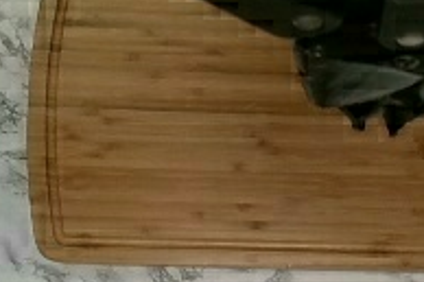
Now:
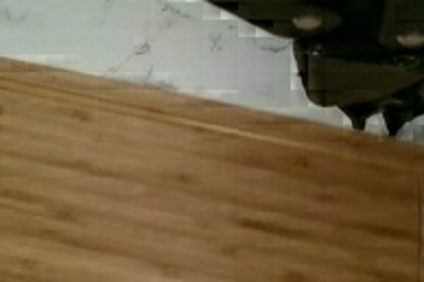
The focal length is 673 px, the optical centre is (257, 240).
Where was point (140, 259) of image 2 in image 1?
[277, 72]
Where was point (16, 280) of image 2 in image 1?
[192, 104]
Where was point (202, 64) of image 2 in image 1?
out of view
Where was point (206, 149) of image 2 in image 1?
out of view
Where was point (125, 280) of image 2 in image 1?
[270, 89]
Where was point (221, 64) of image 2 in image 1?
out of view
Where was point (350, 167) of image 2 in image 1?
out of view
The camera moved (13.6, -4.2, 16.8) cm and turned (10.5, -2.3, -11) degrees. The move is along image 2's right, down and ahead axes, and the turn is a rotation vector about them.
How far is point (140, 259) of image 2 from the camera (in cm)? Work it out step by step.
Match in image 1: (277, 72)
Lens distortion: small
With the camera's turn undone = (277, 72) rotated by (-10.5, 2.3, 11) degrees = (322, 207)
Shift in x = 322 - 140 = 182 px
Pixels from centre = 322 - 257 = 65 px
Depth = (focal length × move right - pixels from centre × move ahead) / shift = (673 × 13.6 - 65 × 16.8) / 182 = (9152.8 - 1092) / 182 = 8060.8 / 182 = 44.3 cm
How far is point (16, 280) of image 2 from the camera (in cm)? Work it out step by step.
Match in image 1: (192, 104)
Lens distortion: small
With the camera's turn undone = (192, 104) rotated by (-10.5, 2.3, 11) degrees = (235, 222)
Shift in x = 235 - 16 = 219 px
Pixels from centre = 235 - 257 = -22 px
Depth = (focal length × move right - pixels from centre × move ahead) / shift = (673 × 13.6 - (-22) × 16.8) / 219 = (9152.8 - (-369.6)) / 219 = 9522.4 / 219 = 43.5 cm
